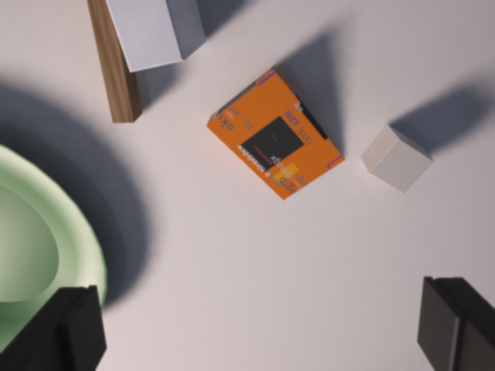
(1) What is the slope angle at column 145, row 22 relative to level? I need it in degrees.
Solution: 0°.
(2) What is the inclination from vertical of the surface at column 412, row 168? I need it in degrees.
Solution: 90°.
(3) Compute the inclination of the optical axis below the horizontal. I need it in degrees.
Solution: 63°.
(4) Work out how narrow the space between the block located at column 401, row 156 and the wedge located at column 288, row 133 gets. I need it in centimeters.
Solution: 1.0 cm.
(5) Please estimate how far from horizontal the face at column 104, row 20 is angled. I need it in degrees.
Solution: 0°.
